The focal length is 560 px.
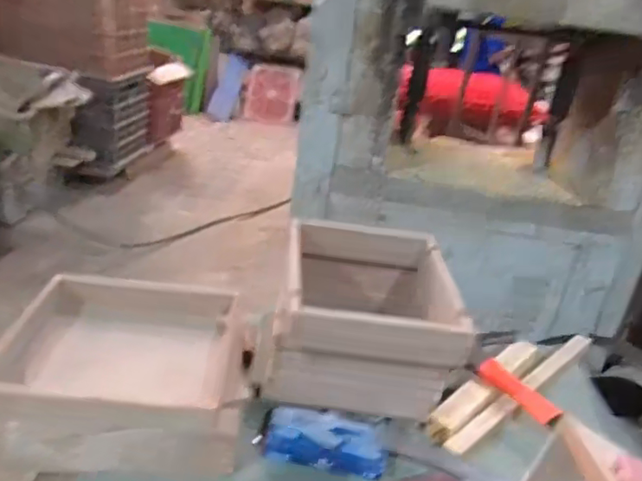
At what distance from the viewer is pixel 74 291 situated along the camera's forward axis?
2.261 feet

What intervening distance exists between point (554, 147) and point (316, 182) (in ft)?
1.93

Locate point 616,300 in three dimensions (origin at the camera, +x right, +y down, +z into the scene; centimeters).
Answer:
(69.9, 14.2, 133.0)

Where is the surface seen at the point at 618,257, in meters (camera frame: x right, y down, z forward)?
(0.673, 0.038, 1.272)

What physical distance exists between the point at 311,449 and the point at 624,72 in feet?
3.54

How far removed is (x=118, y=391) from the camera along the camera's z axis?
0.56 m

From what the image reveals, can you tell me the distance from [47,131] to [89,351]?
1.75 m

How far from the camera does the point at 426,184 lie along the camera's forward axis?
123.8 centimetres

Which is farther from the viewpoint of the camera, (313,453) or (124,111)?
(124,111)

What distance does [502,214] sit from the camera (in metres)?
1.25

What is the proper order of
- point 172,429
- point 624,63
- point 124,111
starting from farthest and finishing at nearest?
point 124,111 > point 624,63 > point 172,429

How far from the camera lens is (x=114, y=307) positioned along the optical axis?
71.6cm

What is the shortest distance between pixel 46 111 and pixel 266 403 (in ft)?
6.08

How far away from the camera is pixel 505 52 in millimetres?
1992

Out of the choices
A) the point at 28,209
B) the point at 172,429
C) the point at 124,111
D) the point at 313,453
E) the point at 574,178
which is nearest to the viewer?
the point at 172,429

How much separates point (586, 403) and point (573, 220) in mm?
581

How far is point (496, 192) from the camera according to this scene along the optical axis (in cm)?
129.0

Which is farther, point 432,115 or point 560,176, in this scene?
point 432,115

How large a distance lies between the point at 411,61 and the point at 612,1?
382 mm

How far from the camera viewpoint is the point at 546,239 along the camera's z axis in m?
1.25

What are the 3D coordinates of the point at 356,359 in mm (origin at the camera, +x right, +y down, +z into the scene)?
(38, 130, 616)

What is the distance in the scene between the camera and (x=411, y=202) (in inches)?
49.12
